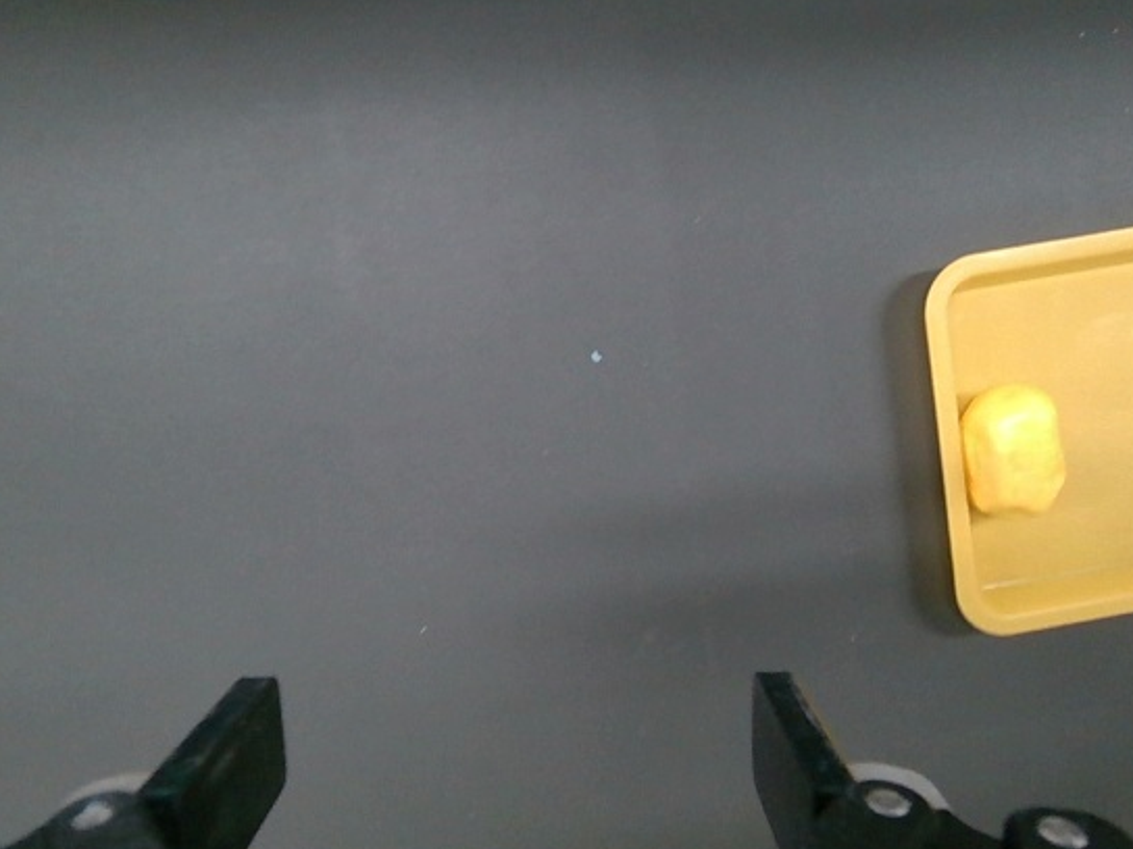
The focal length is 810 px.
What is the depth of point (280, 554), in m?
0.553
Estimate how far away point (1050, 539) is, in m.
0.575
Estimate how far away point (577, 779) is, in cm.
58.0
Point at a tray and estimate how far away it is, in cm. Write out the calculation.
Location: (1113, 321)
Endpoints: (1074, 238), (1116, 612)
Size in the image = sqrt((1116 - 1074)**2 + (612 - 238)**2) = 376 px
Real size ~ 26.2 cm
Depth = focal length * real size / size in the image = 810 * 26.2 / 376 = 56.4 cm
